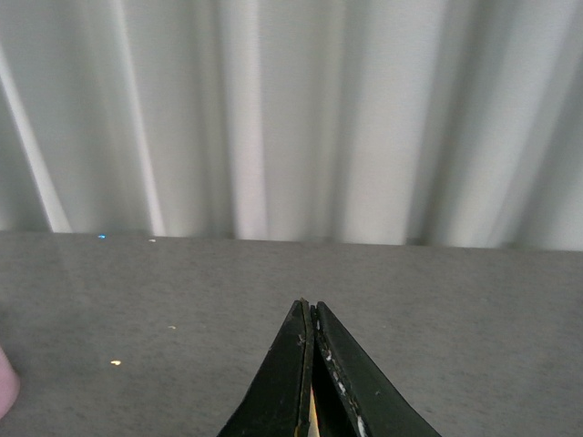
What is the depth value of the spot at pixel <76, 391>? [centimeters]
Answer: The camera is 40.9 cm from the spot at pixel <76, 391>.
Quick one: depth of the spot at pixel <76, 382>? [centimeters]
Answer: 41.8 cm.
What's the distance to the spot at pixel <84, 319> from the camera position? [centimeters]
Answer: Roughly 49.8 cm.
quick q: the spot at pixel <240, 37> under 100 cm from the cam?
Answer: Yes
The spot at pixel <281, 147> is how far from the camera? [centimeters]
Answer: 57.8 cm or so.
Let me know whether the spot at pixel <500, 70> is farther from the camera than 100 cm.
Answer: No
